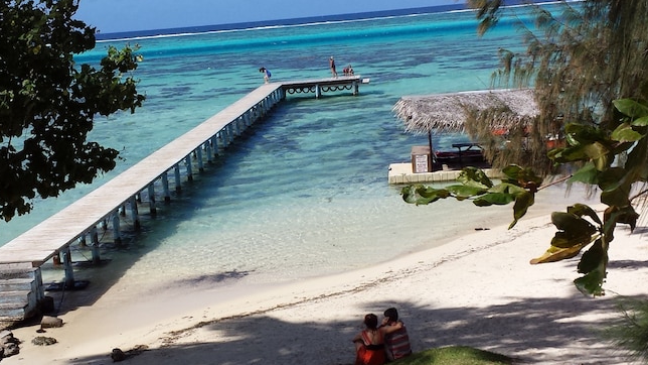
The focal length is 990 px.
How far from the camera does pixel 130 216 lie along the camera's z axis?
89.6 feet

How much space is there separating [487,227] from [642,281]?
766cm

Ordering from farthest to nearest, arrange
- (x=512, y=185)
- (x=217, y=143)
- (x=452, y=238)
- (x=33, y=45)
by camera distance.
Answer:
1. (x=217, y=143)
2. (x=452, y=238)
3. (x=33, y=45)
4. (x=512, y=185)

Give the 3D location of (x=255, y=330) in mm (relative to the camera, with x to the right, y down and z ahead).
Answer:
(-1033, 2211, 14738)

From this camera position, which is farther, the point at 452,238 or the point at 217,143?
the point at 217,143

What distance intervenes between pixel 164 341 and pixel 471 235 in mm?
8924

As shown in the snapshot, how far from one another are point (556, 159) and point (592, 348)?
950 centimetres

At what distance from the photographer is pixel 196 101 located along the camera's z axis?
7116cm

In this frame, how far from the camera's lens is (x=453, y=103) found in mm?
28878

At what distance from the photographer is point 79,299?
1869 cm

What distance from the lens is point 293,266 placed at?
801 inches

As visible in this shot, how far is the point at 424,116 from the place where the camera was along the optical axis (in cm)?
2830

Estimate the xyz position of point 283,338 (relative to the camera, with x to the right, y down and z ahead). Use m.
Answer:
(-0.58, 2.22, 14.05)

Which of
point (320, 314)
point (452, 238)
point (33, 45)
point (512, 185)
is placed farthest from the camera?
point (452, 238)

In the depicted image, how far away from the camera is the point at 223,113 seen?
142 ft

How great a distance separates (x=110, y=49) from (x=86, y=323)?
826 cm

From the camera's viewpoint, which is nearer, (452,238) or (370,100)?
(452,238)

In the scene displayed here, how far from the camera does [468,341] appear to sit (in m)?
12.7

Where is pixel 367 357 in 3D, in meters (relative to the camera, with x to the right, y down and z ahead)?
(0.51, 2.05, 11.65)

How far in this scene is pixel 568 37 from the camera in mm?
12528

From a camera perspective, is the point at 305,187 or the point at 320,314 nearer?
the point at 320,314

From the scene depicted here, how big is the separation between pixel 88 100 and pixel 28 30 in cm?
90

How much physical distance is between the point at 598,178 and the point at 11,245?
17830mm
